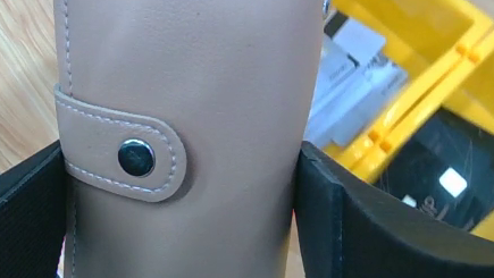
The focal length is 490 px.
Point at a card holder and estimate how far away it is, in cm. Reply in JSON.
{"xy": [189, 7], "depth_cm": 10.9}
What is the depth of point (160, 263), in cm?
12.1
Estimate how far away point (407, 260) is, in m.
0.065
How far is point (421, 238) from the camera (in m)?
0.076
